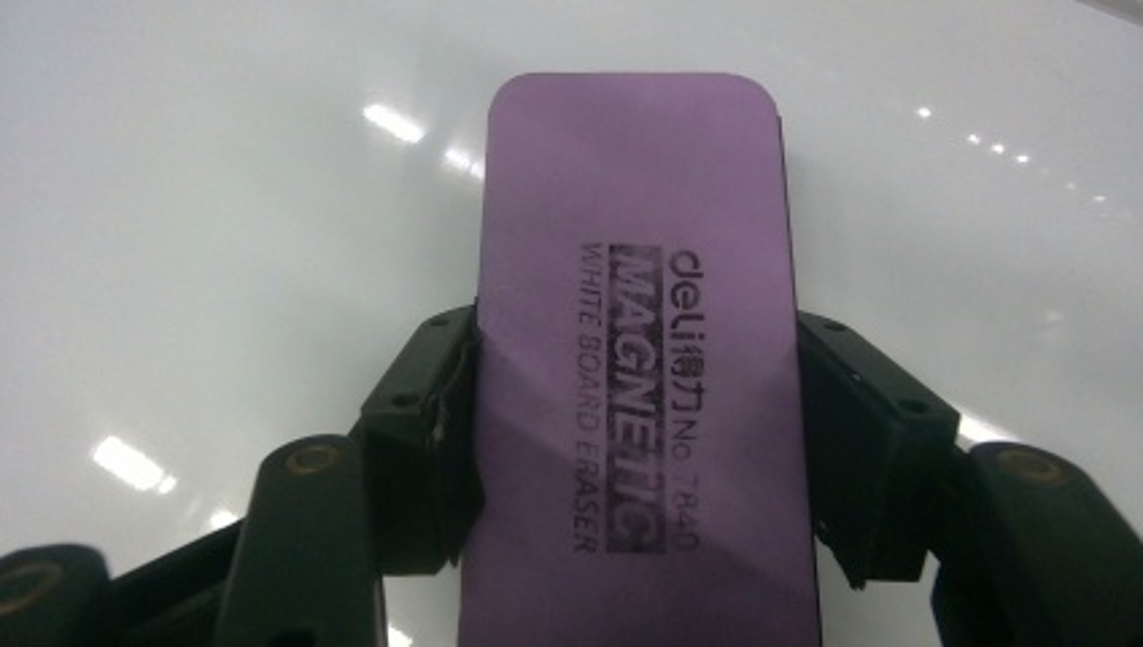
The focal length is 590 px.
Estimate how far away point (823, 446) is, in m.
0.079
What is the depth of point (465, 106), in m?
0.134
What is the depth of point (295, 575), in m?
0.050
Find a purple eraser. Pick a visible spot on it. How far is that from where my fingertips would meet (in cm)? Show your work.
Where the fingertips would meet: at (617, 357), depth: about 11.2 cm
Purple eraser: at (640, 545), depth: about 7.8 cm
Forward = object depth - fingertip depth = 7.8 - 11.2 = -3.4 cm
Right of the fingertips: about 0.0 cm
Down from the fingertips: about 2.3 cm
Straight-line distance = sqrt(forward^2 + right^2 + down^2) = sqrt((-3.4)^2 + 0.0^2 + 2.3^2) = 4.1 cm
